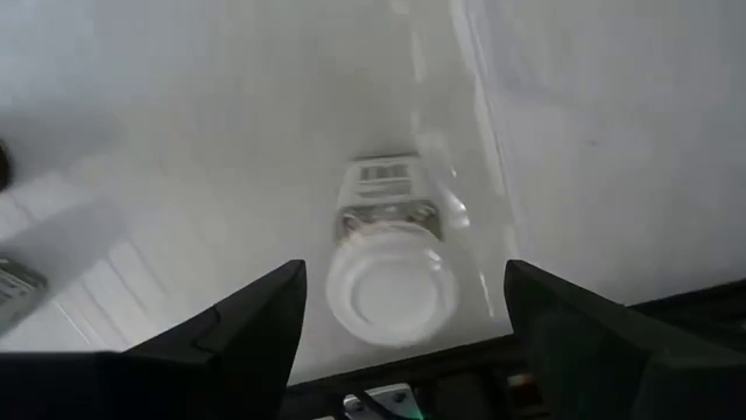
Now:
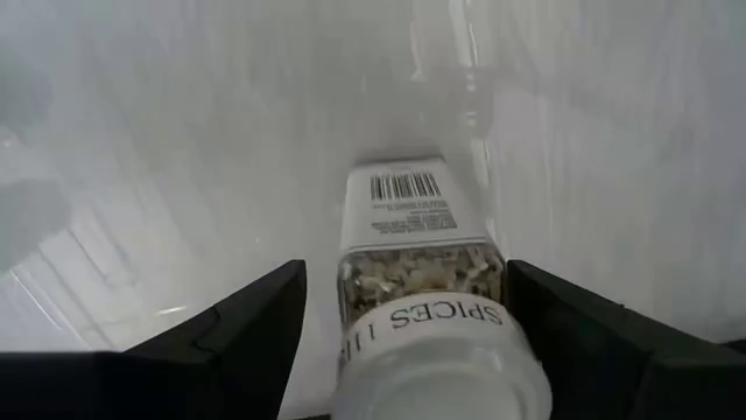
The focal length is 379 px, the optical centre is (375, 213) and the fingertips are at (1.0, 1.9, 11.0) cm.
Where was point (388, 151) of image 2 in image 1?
[377, 149]
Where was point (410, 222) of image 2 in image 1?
[383, 191]
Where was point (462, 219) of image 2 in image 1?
[418, 189]
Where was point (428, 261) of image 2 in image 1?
[390, 211]
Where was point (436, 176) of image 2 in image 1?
[408, 166]
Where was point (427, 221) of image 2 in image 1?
[393, 190]
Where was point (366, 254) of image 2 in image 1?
[352, 209]
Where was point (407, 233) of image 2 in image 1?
[379, 197]
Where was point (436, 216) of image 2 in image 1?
[401, 187]
